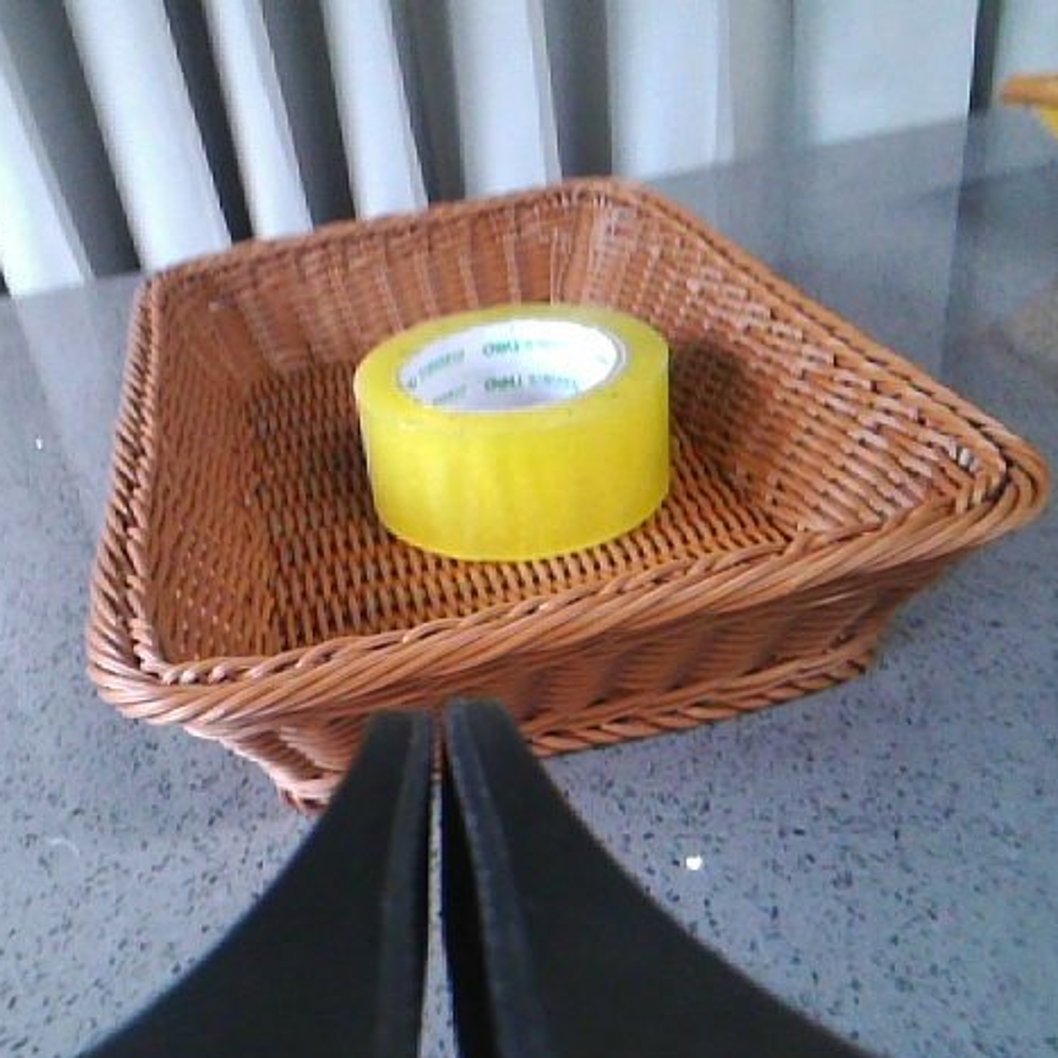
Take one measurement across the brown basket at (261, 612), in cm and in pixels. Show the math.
Actual size ≈ 23.9 cm
Edge pixels: (95, 564), (937, 384)
Size in the image = √((937 - 95)² + (564 - 384)²) = 861 px
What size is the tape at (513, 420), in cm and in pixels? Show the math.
Actual size ≈ 10.2 cm
Edge pixels: (363, 431), (667, 431)
Size in the image = 667 - 363 = 304 px
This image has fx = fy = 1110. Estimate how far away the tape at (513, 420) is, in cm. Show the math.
Distance from the camera = focal length · actual size / size in the image = 1110 · 10.2 / 304 = 37.2 cm
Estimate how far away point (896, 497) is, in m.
0.32
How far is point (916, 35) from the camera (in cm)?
74.3
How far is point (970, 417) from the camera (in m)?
0.30
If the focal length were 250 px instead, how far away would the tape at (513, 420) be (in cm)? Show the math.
Distance from the camera = focal length · actual size / size in the image = 250 · 10.2 / 304 = 8.4 cm
